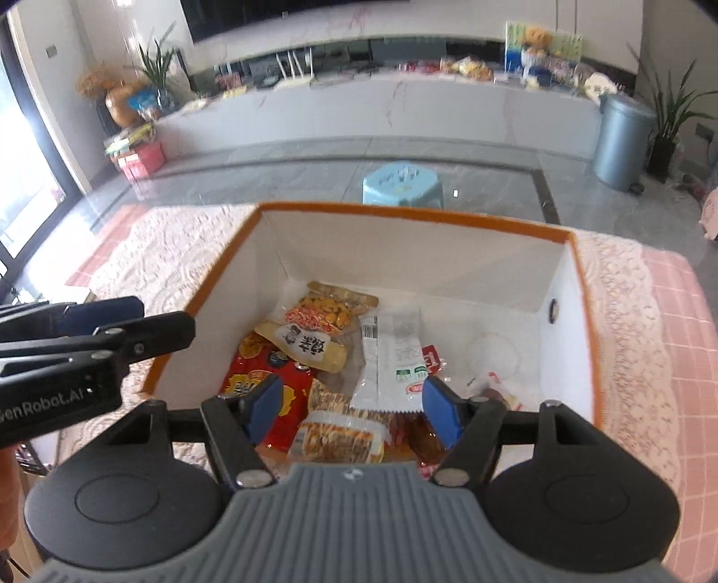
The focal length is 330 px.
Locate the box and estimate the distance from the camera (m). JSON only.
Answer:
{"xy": [404, 251], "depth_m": 0.305}

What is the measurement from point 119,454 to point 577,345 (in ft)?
0.834

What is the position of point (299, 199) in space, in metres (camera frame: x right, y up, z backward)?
(-0.218, 0.409, -1.265)

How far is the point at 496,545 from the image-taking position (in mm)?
40

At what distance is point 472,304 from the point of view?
1.089 feet

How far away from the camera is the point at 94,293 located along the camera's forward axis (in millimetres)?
457

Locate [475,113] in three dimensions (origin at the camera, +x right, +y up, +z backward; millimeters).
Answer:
(537, 850, -1255)

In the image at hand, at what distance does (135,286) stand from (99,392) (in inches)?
17.96

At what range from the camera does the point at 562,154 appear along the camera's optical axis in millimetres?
1255

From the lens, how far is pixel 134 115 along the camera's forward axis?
5.275ft

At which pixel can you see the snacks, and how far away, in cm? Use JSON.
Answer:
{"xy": [314, 341], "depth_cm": 30.7}

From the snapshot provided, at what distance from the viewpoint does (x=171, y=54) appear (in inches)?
54.46

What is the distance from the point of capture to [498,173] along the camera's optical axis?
120.0cm

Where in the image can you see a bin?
(624, 141)

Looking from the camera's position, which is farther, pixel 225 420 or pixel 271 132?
pixel 271 132

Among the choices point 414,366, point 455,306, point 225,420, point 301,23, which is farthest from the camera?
point 301,23

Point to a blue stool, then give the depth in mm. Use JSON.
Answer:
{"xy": [403, 184], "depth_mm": 946}

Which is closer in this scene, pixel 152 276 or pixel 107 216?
pixel 152 276

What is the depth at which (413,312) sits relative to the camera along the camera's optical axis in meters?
0.335

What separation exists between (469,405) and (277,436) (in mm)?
209

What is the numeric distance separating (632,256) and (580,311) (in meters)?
0.283
